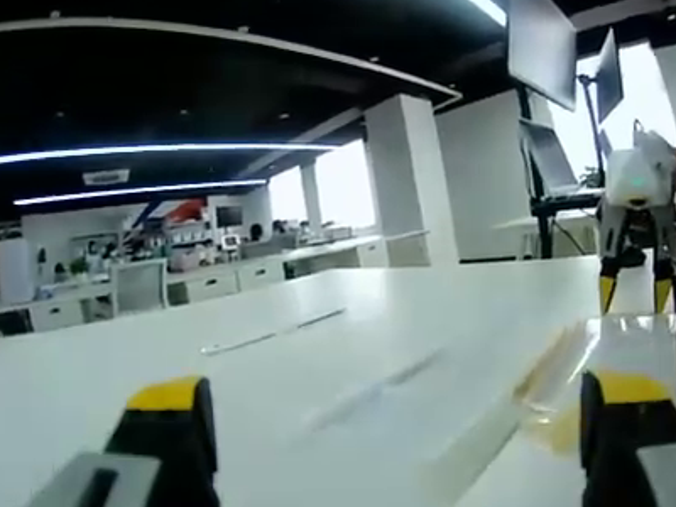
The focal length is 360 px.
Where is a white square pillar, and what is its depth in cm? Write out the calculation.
Position in the image: (404, 159)
Endpoints: (375, 187), (445, 176)
Apparent size = √((445 − 375)² + (187 − 176)²) = 71 px
Real size ≈ 103.1 cm
Distance from the camera = focal length × real size / apparent size = 360 × 103.1 / 71 = 522.8 cm
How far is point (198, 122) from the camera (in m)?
4.40
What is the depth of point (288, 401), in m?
0.32
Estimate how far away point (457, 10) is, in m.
3.25
